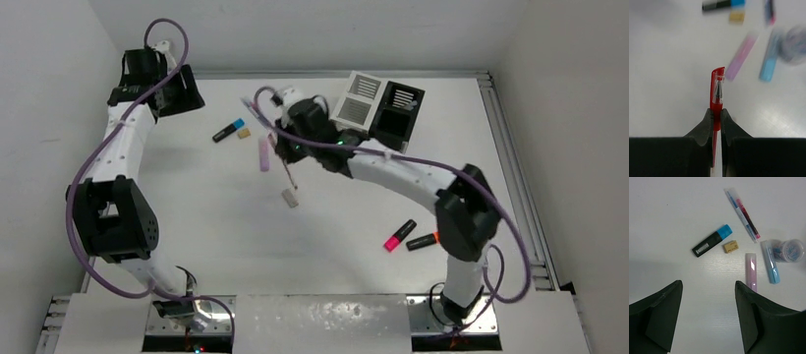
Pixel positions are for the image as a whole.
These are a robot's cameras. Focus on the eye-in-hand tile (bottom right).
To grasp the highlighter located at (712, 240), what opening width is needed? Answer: 1.1 in.
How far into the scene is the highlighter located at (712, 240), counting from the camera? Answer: 13.3 in.
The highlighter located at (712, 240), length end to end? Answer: 4.2 in.
